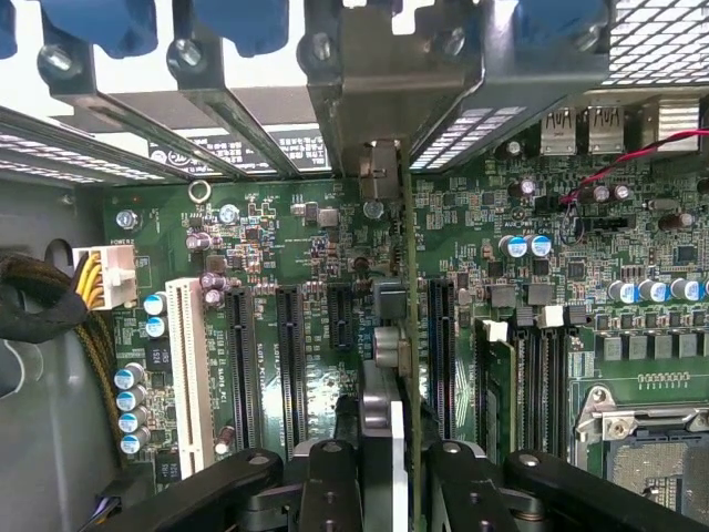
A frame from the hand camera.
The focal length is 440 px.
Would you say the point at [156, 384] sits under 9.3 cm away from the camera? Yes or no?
No.

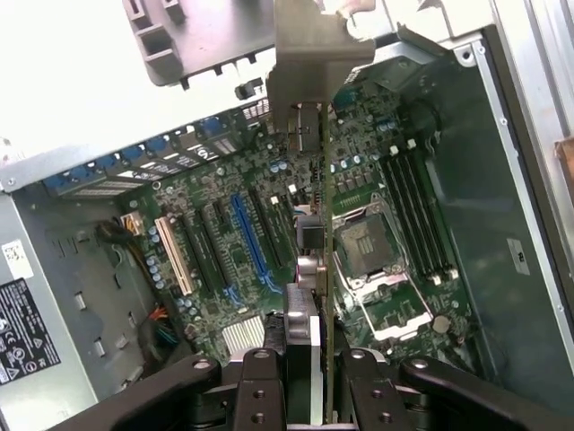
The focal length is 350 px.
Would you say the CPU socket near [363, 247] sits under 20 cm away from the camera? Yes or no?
No.

